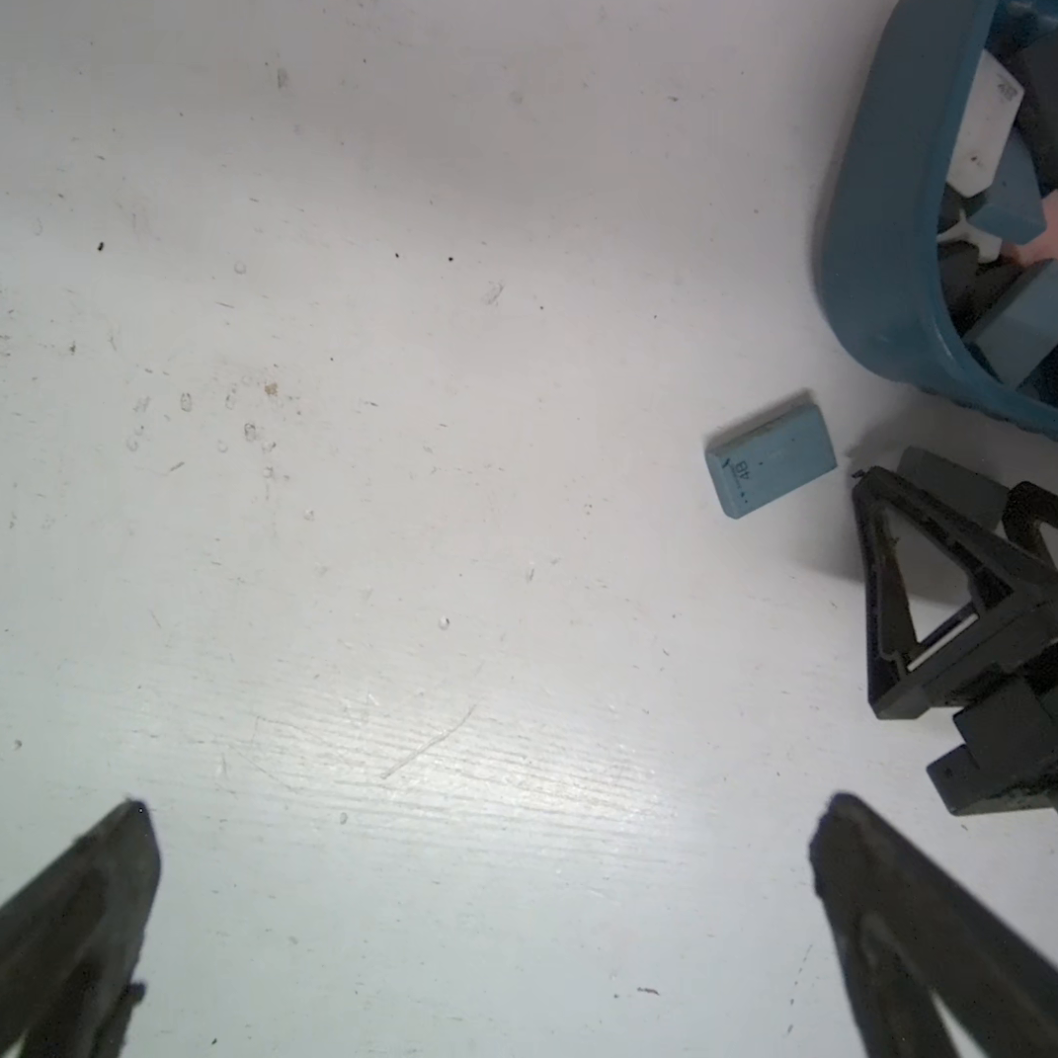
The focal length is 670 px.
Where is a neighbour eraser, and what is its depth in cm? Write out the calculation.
Pixel: (992, 105)
Edges: (967, 196), (1003, 67)
Size in pixels = √((1003 - 967)² + (196 - 67)²) = 134 px
Real size ≈ 4.7 cm
Depth = focal length · real size / size in pixels = 670 · 4.7 / 134 = 23.5 cm
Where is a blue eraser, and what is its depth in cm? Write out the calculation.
Pixel: (781, 454)
Edges: (715, 487), (827, 432)
Size in pixels = √((827 - 715)² + (487 - 432)²) = 125 px
Real size ≈ 4.7 cm
Depth = focal length · real size / size in pixels = 670 · 4.7 / 125 = 25.2 cm
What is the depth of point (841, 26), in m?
0.242
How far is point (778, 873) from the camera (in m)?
0.277
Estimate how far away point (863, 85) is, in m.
0.246
